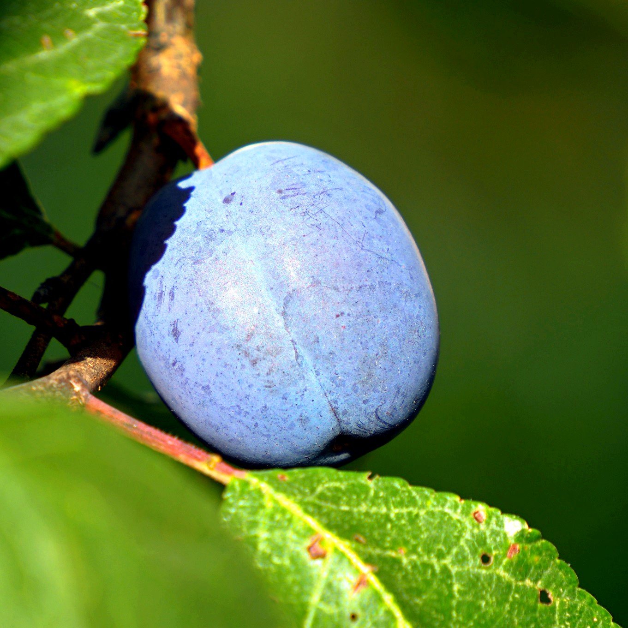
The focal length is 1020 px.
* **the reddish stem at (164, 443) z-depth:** 11 centimeters
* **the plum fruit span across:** 3 centimeters
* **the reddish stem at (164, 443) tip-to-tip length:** 2 centimeters
